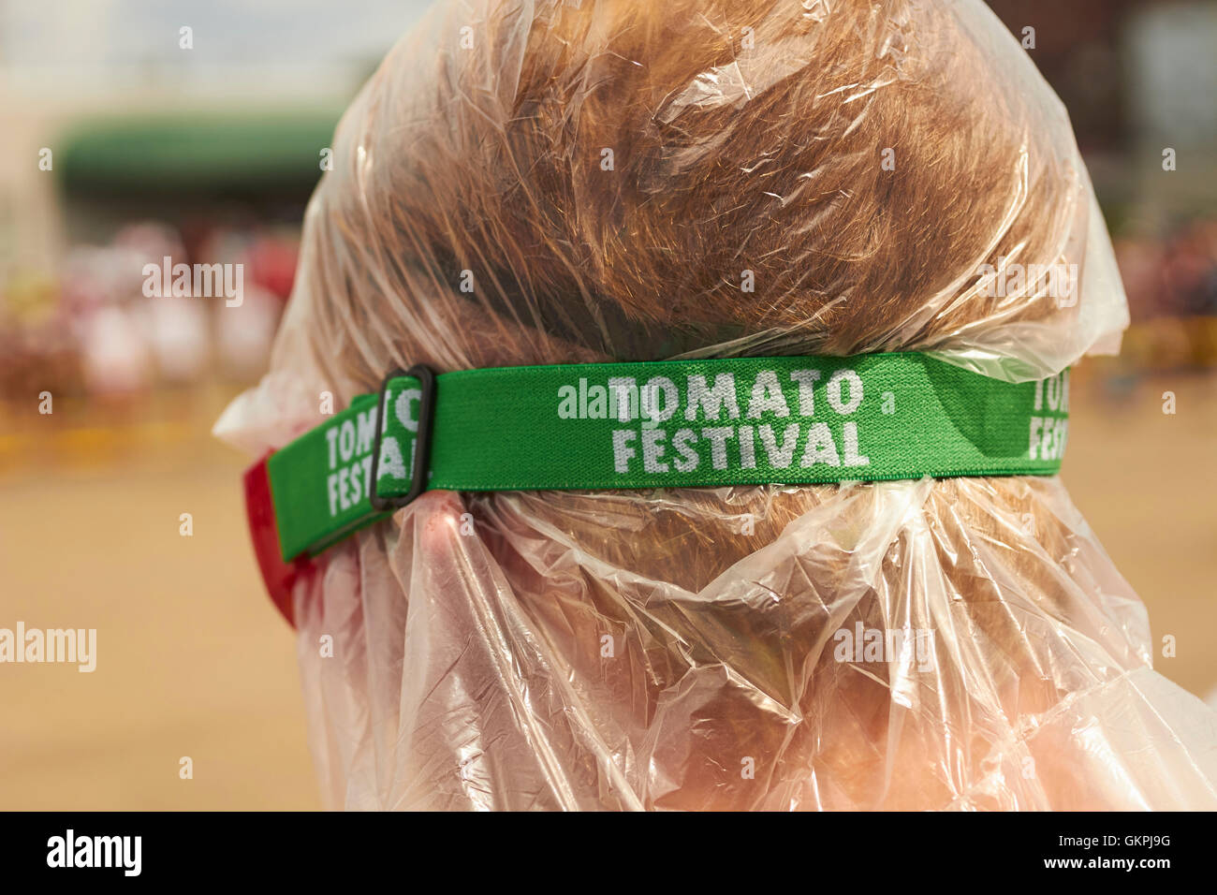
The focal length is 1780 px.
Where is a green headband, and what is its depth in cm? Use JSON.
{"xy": [656, 432], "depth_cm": 37.1}
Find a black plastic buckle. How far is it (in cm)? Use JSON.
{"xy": [417, 441], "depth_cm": 39.0}
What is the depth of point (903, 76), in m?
0.361
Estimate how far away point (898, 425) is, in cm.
37.5
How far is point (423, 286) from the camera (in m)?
0.388
